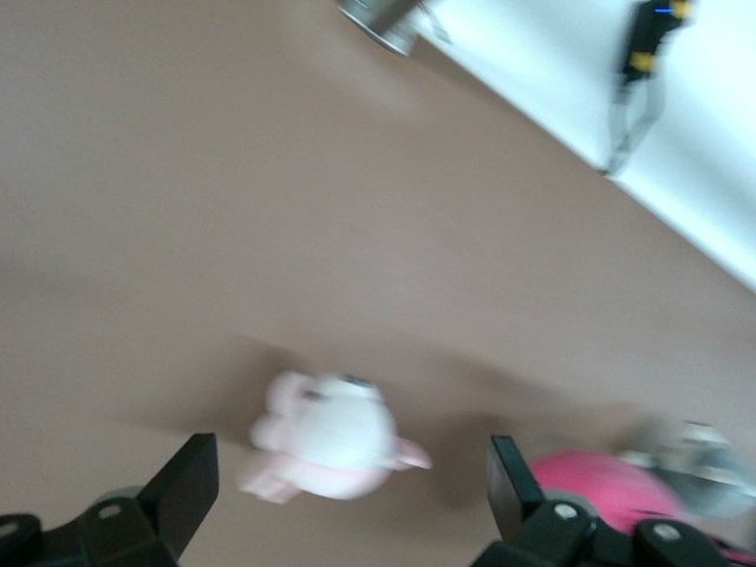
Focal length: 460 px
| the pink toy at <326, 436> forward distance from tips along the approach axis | 22.2 cm. |
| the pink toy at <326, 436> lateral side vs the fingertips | Left. |
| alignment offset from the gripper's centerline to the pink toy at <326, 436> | Left 3.7 cm, down 8.5 cm. |
